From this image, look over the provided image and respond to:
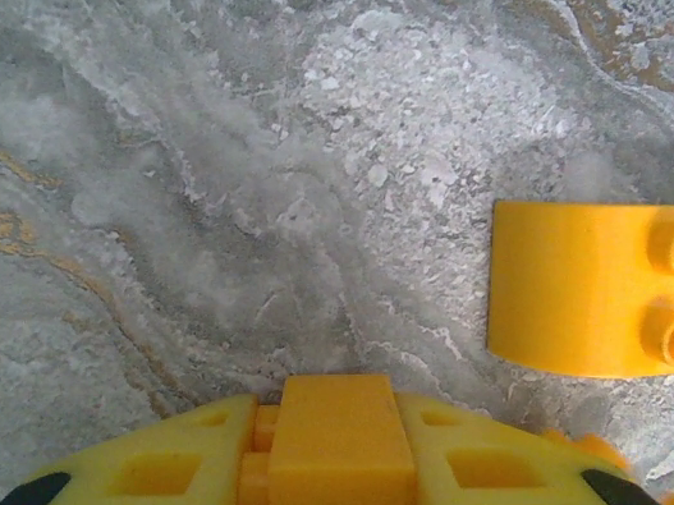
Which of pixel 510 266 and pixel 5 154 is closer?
pixel 5 154

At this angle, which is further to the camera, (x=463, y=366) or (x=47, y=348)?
(x=463, y=366)

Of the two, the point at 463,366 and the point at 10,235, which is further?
the point at 463,366

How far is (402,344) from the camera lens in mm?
101

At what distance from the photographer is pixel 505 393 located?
4.32 inches

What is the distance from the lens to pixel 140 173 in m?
0.083

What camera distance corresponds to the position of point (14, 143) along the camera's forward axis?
0.077 meters

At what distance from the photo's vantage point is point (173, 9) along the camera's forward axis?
81 mm

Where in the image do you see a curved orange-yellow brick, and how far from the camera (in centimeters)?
(596, 290), 9.2 centimeters

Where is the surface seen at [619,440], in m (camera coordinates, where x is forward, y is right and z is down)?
(0.120, 0.066, 0.044)

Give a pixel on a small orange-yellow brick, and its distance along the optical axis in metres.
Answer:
(333,463), 0.067 metres

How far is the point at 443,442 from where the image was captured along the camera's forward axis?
7.2cm

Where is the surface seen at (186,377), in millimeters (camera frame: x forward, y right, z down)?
(90, -27, 23)

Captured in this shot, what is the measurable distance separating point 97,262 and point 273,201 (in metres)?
0.032

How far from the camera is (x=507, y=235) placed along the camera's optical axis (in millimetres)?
101

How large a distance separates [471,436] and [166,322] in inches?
2.09

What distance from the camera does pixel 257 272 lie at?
0.299 ft

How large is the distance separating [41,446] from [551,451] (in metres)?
0.081
